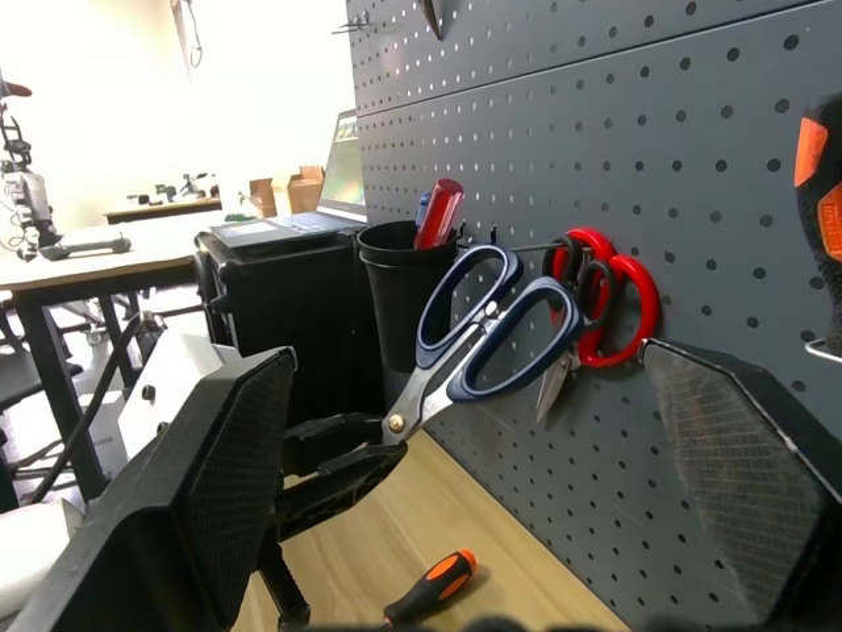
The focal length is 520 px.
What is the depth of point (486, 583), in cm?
41.4
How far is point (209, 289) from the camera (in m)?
0.876
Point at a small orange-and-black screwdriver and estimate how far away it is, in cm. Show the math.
Location: (430, 591)
Edge pixels: (421, 575), (442, 604)
Size in pixels = √((442 − 421)² + (604 − 575)²) = 36 px
Actual size ≈ 2.6 cm
Depth = focal length × actual size / size in pixels = 520 × 2.6 / 36 = 37.6 cm
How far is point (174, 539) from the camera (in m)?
0.062
